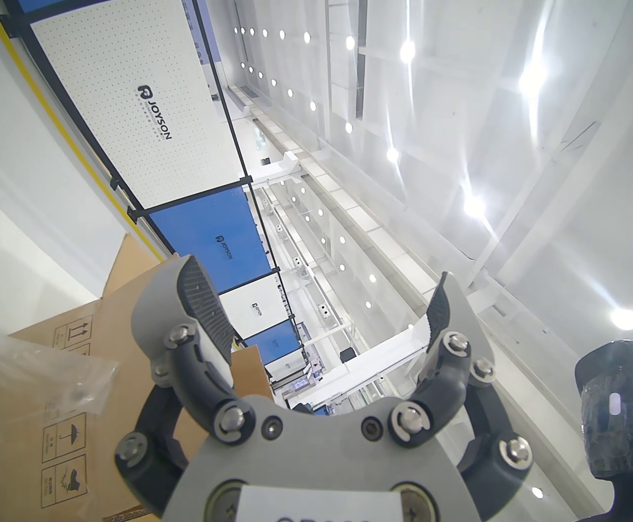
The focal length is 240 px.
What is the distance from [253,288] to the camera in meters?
3.652

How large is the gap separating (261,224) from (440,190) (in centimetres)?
560.4

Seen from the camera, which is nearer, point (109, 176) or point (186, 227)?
point (109, 176)

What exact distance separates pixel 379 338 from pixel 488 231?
218.15 inches

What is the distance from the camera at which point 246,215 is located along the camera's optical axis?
9.052 ft

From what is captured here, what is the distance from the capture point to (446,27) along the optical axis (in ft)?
14.991

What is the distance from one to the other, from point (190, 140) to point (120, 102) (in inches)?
20.56

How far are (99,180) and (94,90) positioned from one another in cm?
65.3

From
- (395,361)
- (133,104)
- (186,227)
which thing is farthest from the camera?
(395,361)

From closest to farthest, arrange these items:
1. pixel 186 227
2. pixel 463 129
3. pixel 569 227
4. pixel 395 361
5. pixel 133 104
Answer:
pixel 133 104 → pixel 186 227 → pixel 569 227 → pixel 463 129 → pixel 395 361

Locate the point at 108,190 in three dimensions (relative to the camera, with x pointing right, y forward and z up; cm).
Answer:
(-175.7, 195.1, 59.6)

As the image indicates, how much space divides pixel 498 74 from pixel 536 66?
0.719 meters

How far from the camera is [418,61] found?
5.488m

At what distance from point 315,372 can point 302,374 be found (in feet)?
1.628

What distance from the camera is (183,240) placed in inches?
104.29

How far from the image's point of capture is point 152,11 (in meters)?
1.425

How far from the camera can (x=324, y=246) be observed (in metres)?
11.391

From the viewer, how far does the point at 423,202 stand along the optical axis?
7.151 m

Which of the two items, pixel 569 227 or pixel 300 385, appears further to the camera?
pixel 300 385

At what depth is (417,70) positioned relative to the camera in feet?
18.379

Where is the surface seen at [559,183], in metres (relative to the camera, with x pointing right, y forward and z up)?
(4.654, 4.121, 1.496)

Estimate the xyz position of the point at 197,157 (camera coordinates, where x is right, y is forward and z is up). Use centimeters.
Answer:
(-108.9, 215.0, 94.6)

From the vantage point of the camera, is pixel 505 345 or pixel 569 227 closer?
pixel 569 227
